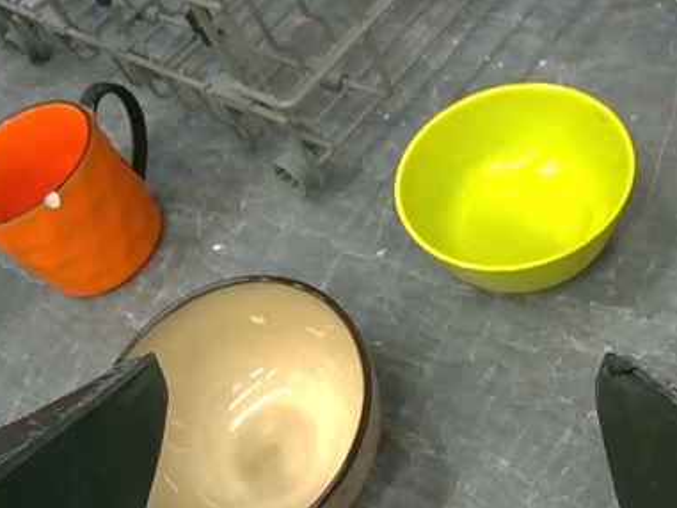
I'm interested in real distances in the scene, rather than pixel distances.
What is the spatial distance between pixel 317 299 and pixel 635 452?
22.7 cm

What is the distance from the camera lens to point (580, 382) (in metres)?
0.346

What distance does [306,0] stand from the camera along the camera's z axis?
1.904ft

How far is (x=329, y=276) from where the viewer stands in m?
0.429

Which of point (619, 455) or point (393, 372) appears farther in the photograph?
point (393, 372)

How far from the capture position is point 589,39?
46.4 cm

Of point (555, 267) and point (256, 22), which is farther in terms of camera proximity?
point (256, 22)

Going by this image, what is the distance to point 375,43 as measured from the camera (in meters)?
0.477

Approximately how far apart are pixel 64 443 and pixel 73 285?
37.8cm

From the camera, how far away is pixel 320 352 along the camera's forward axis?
1.175 ft

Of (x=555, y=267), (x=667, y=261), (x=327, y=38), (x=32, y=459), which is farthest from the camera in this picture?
(x=327, y=38)

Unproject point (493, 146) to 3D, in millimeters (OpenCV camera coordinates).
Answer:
(83, -57, 408)

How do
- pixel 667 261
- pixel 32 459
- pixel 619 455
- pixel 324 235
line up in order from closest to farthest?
pixel 32 459, pixel 619 455, pixel 667 261, pixel 324 235

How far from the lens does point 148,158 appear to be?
1.767ft

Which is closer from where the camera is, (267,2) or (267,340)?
(267,340)

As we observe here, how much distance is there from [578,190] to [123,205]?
0.833ft

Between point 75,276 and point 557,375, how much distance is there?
27.9 cm

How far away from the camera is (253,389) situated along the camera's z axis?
381 millimetres

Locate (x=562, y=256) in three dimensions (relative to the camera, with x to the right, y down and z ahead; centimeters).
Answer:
(9.7, 0.1, 32.6)

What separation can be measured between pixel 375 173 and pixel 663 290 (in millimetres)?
181

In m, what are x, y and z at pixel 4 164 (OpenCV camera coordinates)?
(-0.193, -0.052, 0.461)

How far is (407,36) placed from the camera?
20.53 inches

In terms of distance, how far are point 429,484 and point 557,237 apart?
0.139m
